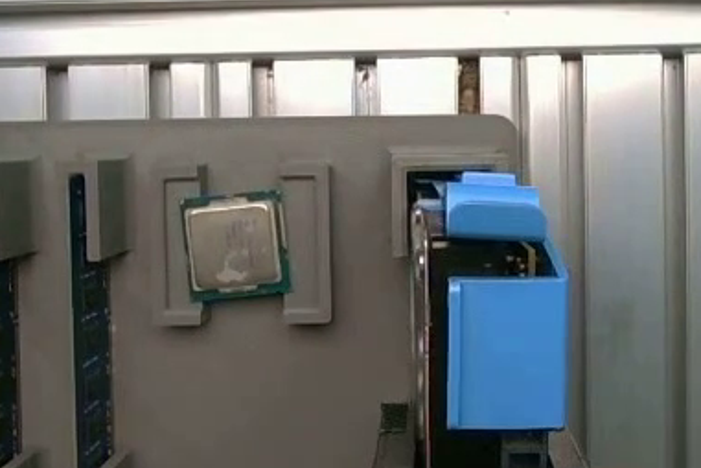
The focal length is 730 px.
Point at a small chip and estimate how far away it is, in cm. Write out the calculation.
Pixel: (238, 257)
Opposite edges: (230, 196), (240, 293)
Span in the image = √((240 − 230)² + (293 − 196)²) = 98 px
Actual span ≈ 3.5 cm
Depth = focal length × actual span ÷ span in the image = 730 × 3.5 ÷ 98 = 26.1 cm
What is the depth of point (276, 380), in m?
0.275
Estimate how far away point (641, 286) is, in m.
0.286
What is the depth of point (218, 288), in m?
0.263
